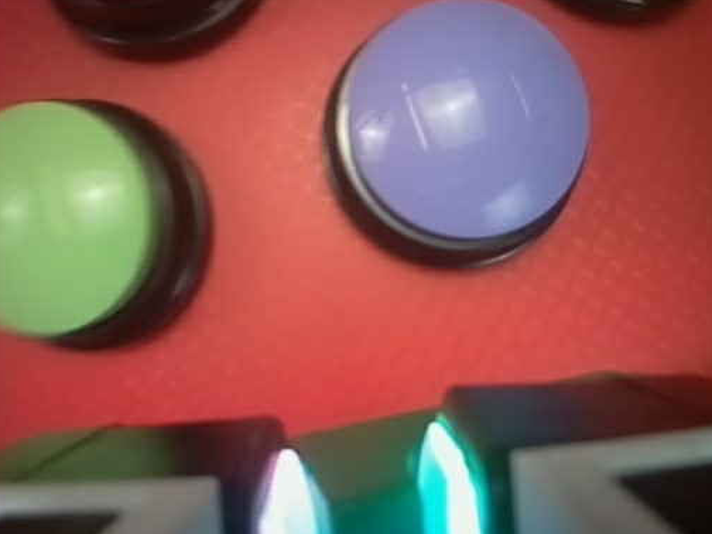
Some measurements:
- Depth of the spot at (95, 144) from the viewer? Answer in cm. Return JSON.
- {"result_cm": 13.4}
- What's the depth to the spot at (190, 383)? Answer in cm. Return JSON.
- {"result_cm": 16.6}
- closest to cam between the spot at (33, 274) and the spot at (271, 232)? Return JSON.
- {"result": "spot at (33, 274)"}
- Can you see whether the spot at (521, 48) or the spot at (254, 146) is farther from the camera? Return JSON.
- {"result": "spot at (254, 146)"}
